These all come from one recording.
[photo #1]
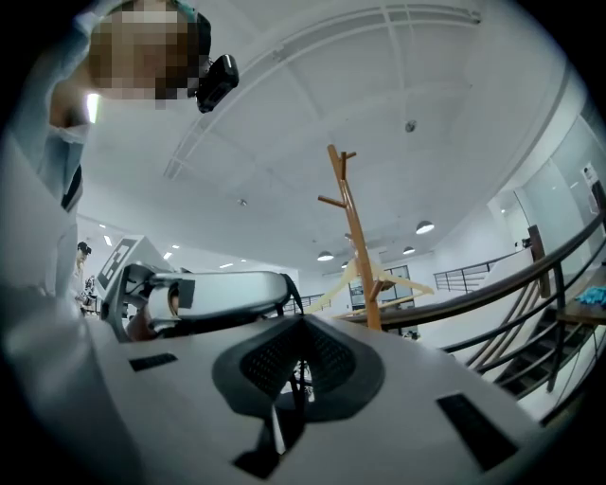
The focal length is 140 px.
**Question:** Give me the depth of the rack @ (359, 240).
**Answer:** 0.38 m

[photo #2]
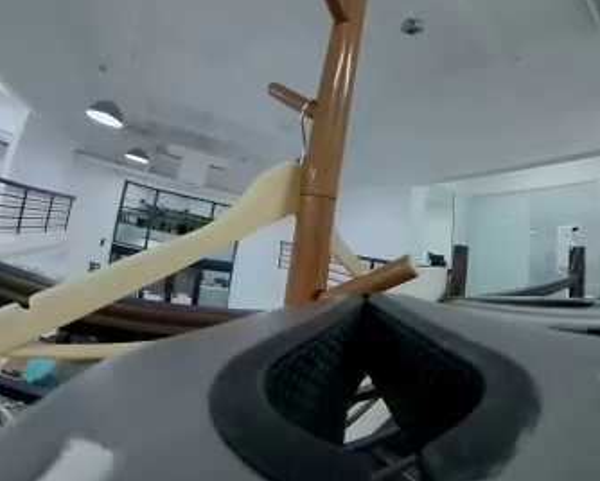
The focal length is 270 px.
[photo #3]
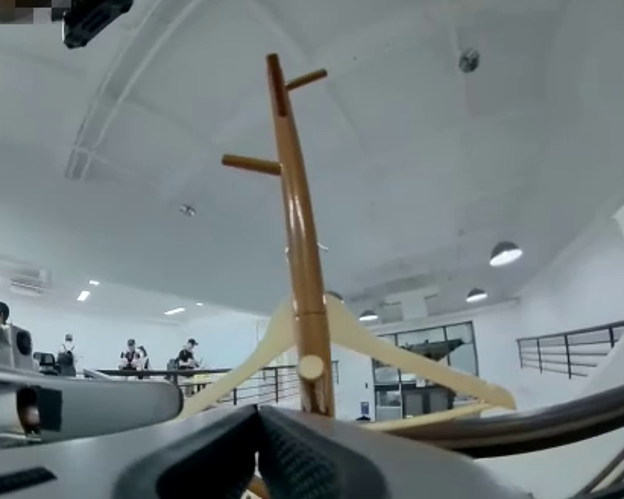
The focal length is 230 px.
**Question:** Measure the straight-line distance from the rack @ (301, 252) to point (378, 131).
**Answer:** 2.99 m

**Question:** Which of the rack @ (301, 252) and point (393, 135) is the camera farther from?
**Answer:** point (393, 135)

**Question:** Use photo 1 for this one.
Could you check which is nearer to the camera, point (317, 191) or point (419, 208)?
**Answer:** point (317, 191)

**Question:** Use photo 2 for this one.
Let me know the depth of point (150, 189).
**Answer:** 6.33 m

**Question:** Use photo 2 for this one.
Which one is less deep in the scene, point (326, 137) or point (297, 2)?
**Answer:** point (326, 137)

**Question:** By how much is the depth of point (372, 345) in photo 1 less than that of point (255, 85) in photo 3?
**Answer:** 1.97 m

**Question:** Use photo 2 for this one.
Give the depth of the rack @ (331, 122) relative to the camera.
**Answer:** 0.22 m

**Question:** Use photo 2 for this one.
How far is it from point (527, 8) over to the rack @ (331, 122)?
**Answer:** 3.09 m

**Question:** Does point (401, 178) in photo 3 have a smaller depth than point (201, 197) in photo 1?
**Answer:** nope

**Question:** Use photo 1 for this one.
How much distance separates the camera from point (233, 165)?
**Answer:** 2.35 m

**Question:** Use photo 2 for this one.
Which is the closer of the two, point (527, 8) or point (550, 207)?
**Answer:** point (527, 8)

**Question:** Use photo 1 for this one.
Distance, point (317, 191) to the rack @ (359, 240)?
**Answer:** 3.21 m

